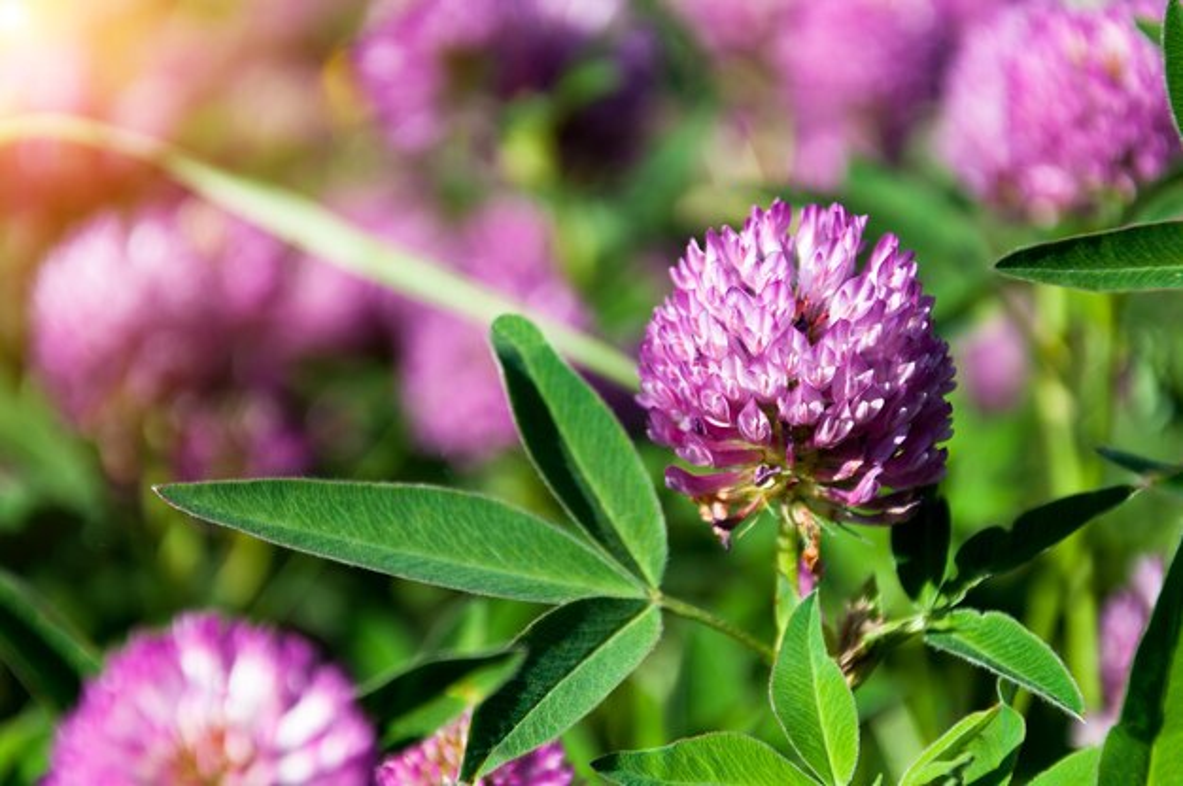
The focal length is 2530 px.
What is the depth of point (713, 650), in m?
0.295
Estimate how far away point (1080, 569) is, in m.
0.289
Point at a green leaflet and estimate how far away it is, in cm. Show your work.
Position in the image: (411, 533)
Opposite edges: (161, 488), (637, 582)
Span in the image = sqrt((637 - 161)^2 + (582 - 488)^2) = 485 px
Actual span: about 4.0 cm
Depth = focal length * actual span / span in the image = 2530 * 4.0 / 485 = 20.9 cm
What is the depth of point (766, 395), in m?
0.200
